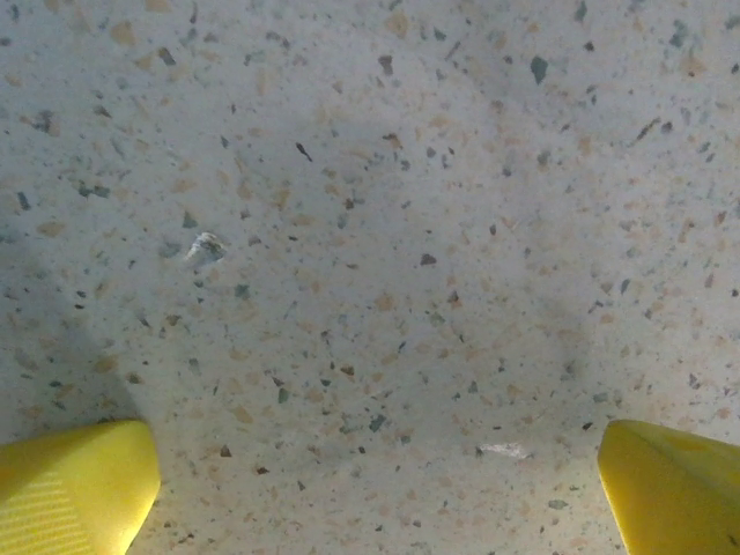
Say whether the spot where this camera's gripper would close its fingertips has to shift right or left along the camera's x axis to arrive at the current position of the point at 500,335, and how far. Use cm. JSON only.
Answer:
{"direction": "right", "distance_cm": 2.5}

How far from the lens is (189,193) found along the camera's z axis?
0.258 ft

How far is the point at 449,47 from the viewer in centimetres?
7.8

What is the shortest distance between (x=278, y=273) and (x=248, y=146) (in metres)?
0.023

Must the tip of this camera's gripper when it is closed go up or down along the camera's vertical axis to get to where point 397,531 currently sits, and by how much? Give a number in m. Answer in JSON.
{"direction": "down", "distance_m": 0.022}

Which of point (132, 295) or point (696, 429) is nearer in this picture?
point (132, 295)

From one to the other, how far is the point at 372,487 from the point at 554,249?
6.2cm

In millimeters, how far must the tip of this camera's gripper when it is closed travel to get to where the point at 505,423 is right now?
28

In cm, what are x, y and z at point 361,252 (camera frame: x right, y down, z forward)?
(-0.2, -0.5, 8.4)

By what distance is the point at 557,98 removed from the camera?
8.2 cm

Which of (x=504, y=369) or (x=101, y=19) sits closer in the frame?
(x=101, y=19)

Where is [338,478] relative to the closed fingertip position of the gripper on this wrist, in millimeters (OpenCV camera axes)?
(-8, 8, 1)

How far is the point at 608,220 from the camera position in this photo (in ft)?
0.289

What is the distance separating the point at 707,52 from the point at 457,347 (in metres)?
0.072

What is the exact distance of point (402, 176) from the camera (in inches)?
3.23

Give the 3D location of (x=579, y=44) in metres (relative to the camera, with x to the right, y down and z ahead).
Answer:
(0.038, -0.042, 0.080)

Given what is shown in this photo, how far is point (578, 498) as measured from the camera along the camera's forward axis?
102mm

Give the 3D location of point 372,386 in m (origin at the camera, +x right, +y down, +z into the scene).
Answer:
(0.001, 0.022, 0.090)

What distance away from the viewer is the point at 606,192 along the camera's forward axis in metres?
0.087

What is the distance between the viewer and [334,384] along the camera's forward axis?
0.293ft

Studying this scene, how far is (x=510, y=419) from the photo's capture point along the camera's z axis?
0.313ft

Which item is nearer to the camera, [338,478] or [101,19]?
[101,19]

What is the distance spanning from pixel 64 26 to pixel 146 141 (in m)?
0.021

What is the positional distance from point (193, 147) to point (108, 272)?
0.027 metres

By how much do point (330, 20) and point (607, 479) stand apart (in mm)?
102
